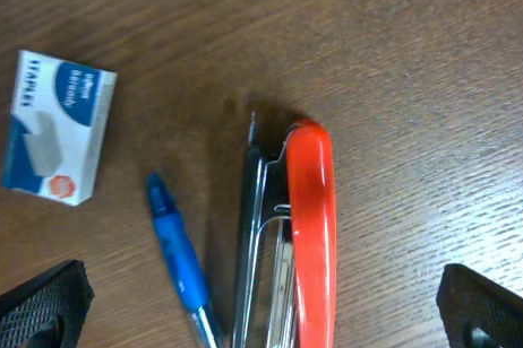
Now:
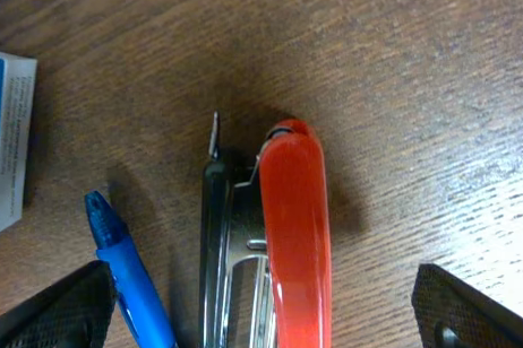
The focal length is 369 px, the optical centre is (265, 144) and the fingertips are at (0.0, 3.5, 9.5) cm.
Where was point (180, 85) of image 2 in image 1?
[223, 94]
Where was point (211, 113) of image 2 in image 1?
[246, 114]
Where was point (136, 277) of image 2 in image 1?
[182, 243]
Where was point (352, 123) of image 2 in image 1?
[348, 123]
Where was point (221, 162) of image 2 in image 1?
[257, 146]
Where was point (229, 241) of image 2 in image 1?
[261, 207]
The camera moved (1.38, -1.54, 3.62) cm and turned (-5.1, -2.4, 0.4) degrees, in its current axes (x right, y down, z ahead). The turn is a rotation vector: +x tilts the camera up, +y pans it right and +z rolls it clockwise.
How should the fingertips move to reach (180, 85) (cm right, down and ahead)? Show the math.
Same point in image 1: (223, 94)
Lens distortion: small
Without the rotation = (223, 94) rotated by (5.1, 2.4, -0.4) degrees = (238, 61)
Parallax in x = 238 - 180 = 58 px
Pixels from centre = 238 - 265 = -27 px
Depth = (focal length × move right - pixels from centre × move ahead) / parallax = (369 × 1.38 - (-27) × 3.62) / 58 = (509.22 - (-97.74)) / 58 = 606.96 / 58 = 10.5 cm
Right of the camera = (x - centre x) × depth / focal length = (180 - 265) × 10.5 / 369 = -2.4 cm
Down from the camera = (y - centre y) × depth / focal length = (85 - 144) × 10.5 / 369 = -1.7 cm
Offset = (right, down, depth) - fingertips = (-2.4, -1.7, 10.5) - (0.0, 3.5, 9.5) = (-2.4, -5.2, 1.0) cm
Would closing now pinch that exact spot? no
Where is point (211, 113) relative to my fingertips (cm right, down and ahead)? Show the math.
Same point in image 1: (246, 114)
Lens distortion: small
Without the rotation = (246, 114) rotated by (5.1, 2.4, -0.4) degrees = (261, 81)
Parallax in x = 261 - 211 = 50 px
Pixels from centre = 261 - 265 = -4 px
Depth = (focal length × move right - pixels from centre × move ahead) / parallax = (369 × 1.38 - (-4) × 3.62) / 50 = (509.22 - (-14.48)) / 50 = 523.7 / 50 = 10.5 cm
Right of the camera = (x - centre x) × depth / focal length = (211 - 265) × 10.5 / 369 = -1.5 cm
Down from the camera = (y - centre y) × depth / focal length = (113 - 144) × 10.5 / 369 = -0.9 cm
Offset = (right, down, depth) - fingertips = (-1.5, -0.9, 10.5) - (0.0, 3.5, 9.5) = (-1.5, -4.4, 1.0) cm
Would closing now pinch that exact spot? no
